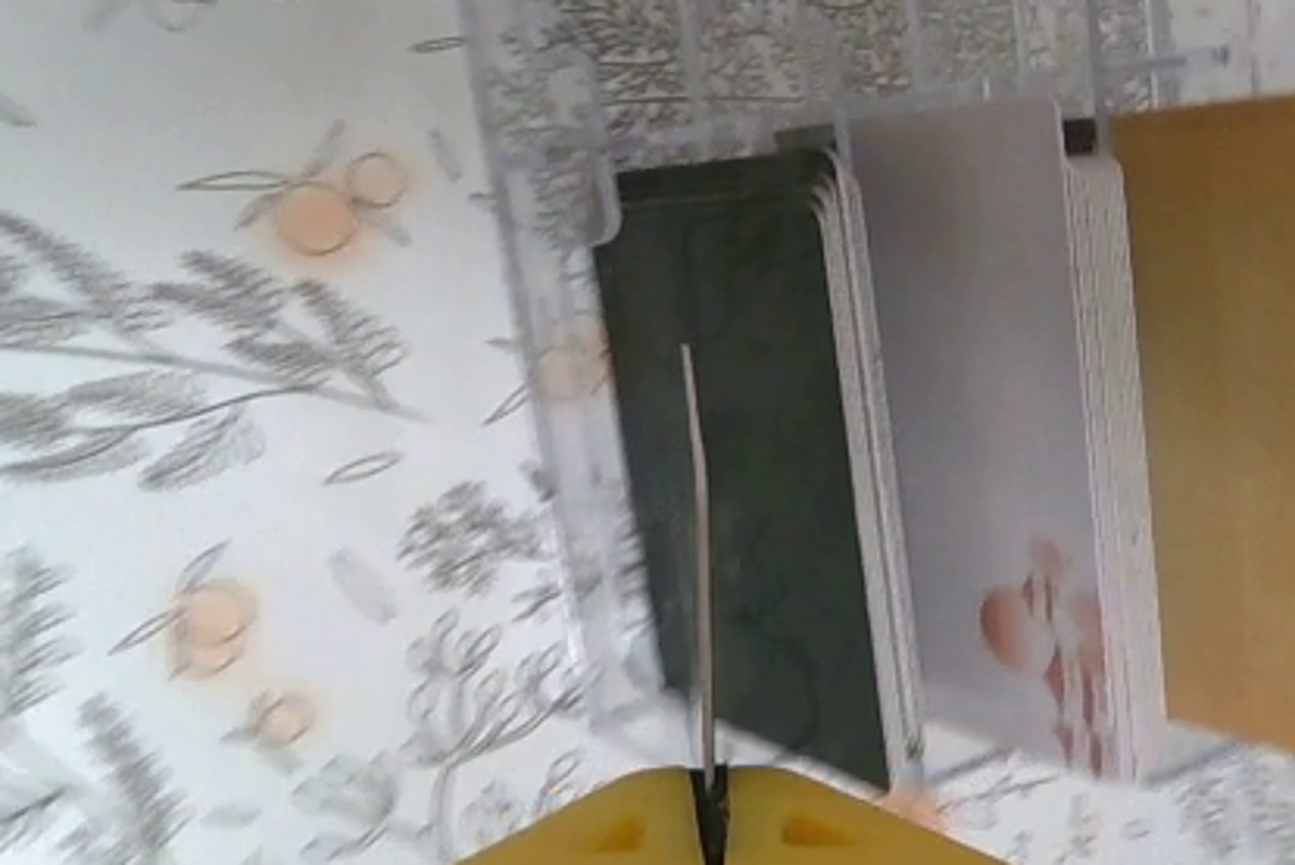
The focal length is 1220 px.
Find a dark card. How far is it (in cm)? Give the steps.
Pixel: (709, 266)
Opposite edges: (709, 164), (762, 739)
Apparent span = sqrt((762 - 709)**2 + (739 - 164)**2) = 577 px
Actual span ~ 8.8 cm
Distance from the camera = focal length * actual span / apparent span = 1220 * 8.8 / 577 = 18.6 cm
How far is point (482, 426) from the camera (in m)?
0.20
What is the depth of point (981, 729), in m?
0.18
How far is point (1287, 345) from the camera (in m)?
0.15
